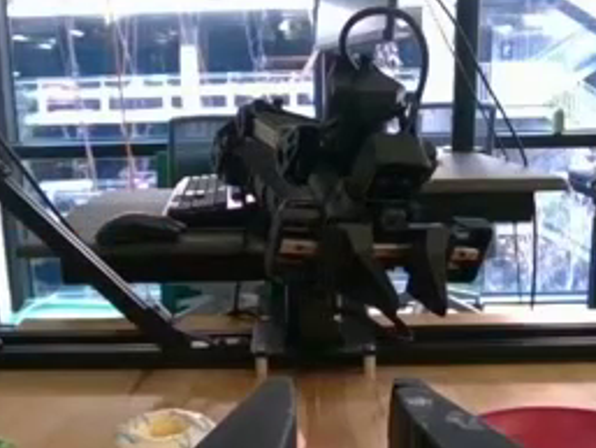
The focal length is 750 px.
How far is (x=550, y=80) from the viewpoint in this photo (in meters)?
3.311

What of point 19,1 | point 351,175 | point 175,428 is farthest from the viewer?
point 19,1

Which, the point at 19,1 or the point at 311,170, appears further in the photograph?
the point at 19,1

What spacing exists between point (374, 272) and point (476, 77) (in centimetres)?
101.5

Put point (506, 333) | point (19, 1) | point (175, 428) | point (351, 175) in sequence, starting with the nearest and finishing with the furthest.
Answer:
point (175, 428) < point (351, 175) < point (506, 333) < point (19, 1)

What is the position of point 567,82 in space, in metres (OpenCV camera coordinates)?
(1.155, -0.602, 3.312)

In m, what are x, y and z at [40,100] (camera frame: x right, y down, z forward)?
(-1.138, -0.539, 3.326)

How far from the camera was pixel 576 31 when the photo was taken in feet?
10.772

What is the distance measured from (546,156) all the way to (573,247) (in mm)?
460

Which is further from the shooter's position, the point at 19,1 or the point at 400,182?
the point at 19,1

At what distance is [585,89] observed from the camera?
10.870ft

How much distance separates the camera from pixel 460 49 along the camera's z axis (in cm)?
145.8

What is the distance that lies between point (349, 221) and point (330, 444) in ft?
0.572

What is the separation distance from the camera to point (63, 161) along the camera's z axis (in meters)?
3.360

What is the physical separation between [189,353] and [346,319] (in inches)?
6.65

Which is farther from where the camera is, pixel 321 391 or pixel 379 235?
pixel 321 391

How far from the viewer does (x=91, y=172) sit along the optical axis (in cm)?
335.3

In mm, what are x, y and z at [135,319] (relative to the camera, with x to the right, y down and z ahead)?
(-162, 96, 743)

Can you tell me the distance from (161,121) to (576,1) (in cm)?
184.4

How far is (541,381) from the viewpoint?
2.306ft

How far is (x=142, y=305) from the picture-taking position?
74.2 centimetres

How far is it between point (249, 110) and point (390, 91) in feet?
0.974

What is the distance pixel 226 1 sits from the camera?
3.279 m
